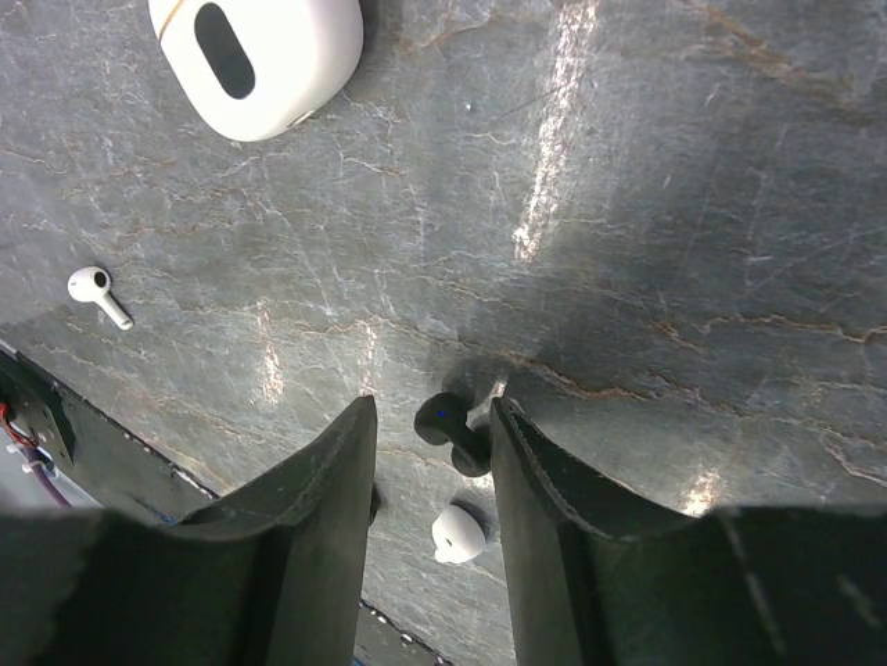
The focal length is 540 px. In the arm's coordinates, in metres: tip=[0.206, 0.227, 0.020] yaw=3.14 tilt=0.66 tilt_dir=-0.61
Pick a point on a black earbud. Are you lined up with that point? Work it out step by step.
Black earbud: pixel (451, 428)
Going straight down, the gripper lands at: (450, 394)
Error right in the picture ~ 0.004 m
Error up in the picture ~ -0.007 m
Picture right, in the arm's axes = (cos(yaw), sin(yaw)) = (cos(3.14), sin(3.14)) = (-1.000, 0.002)
Picture up, in the arm's axes = (-sin(yaw), cos(yaw)) = (-0.002, -1.000)
Move = error right * picture right + error up * picture up = 0.004 * (-1.000, 0.002) + (-0.007) * (-0.002, -1.000) = (-0.004, 0.007) m
New position = tip + move = (0.206, 0.227) + (-0.004, 0.007) = (0.202, 0.234) m
Distance to move = sqrt((-0.004)**2 + 0.007**2) = 0.008 m
Lined up (within 0.02 m)? 0.008 < 0.02, so yes
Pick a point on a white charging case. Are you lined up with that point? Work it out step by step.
White charging case: pixel (257, 56)
Going straight down, the gripper lands at: (450, 394)
Error right in the picture ~ -0.033 m
Error up in the picture ~ 0.087 m
Picture right, in the arm's axes = (cos(yaw), sin(yaw)) = (cos(3.14), sin(3.14)) = (-1.000, 0.002)
Picture up, in the arm's axes = (-sin(yaw), cos(yaw)) = (-0.002, -1.000)
Move = error right * picture right + error up * picture up = -0.033 * (-1.000, 0.002) + 0.087 * (-0.002, -1.000) = (0.033, -0.087) m
New position = tip + move = (0.206, 0.227) + (0.033, -0.087) = (0.239, 0.140) m
Distance to move = sqrt(0.033**2 + (-0.087)**2) = 0.093 m
Lined up (within 0.02 m)? 0.093 >= 0.02, so no
